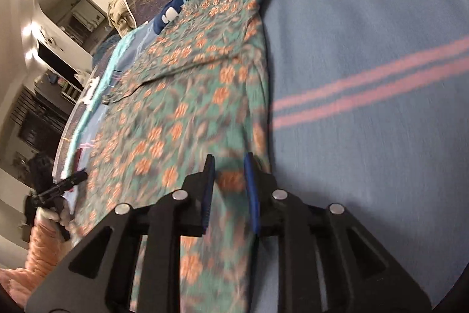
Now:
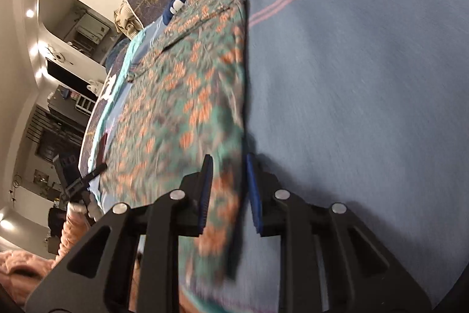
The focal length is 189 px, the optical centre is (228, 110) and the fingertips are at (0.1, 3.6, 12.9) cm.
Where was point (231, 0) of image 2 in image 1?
[242, 43]
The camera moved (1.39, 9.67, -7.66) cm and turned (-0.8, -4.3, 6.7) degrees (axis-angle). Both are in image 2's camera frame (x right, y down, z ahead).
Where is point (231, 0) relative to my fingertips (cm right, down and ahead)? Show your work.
Same point in image 1: (242, 43)
Lens distortion: too large to triangulate
Depth ≈ 23.6 cm
Right of the camera ≈ 0.4 cm
Down from the camera ≈ -15.7 cm
From the fingertips = (right, down, depth) - fingertips = (0.4, -15.7, 23.6) - (0.1, 3.6, 12.9) = (0.3, -19.3, 10.7) cm
If I closed now, would that point be between the fingertips? no
